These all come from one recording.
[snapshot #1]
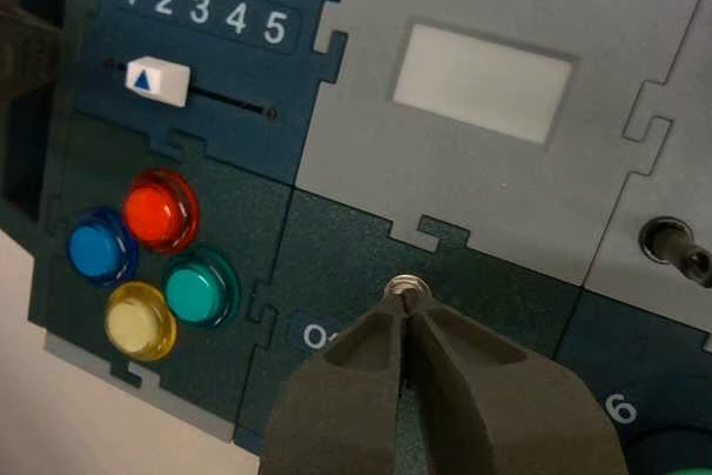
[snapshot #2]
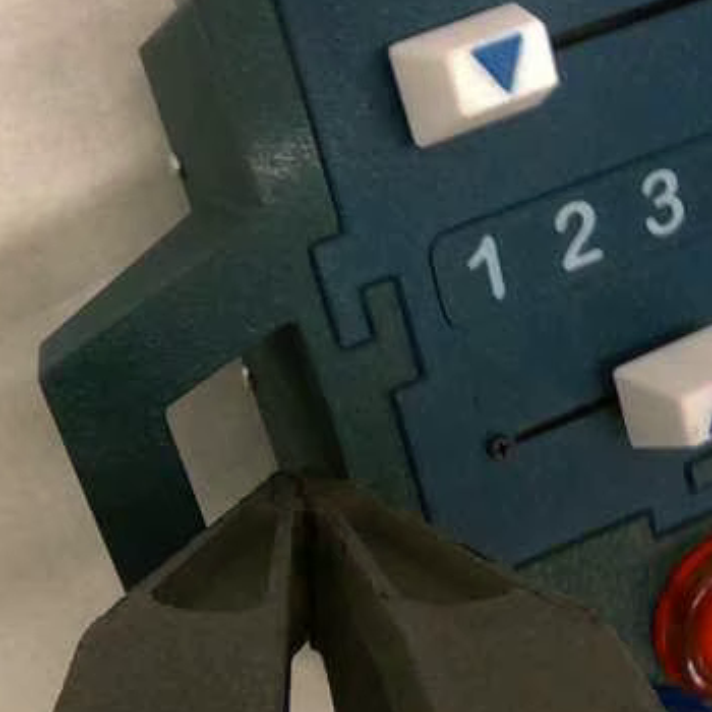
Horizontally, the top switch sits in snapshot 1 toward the left.
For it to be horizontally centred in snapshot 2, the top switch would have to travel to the left.
